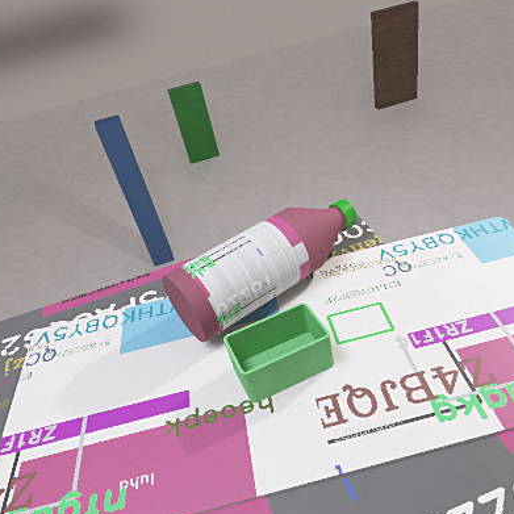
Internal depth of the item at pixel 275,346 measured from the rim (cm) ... 3
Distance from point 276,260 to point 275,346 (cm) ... 7
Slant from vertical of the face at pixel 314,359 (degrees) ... 0
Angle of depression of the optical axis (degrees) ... 35
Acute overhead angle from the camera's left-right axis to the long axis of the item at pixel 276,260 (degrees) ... 35
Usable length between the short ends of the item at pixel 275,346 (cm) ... 7
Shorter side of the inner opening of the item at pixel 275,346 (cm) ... 4
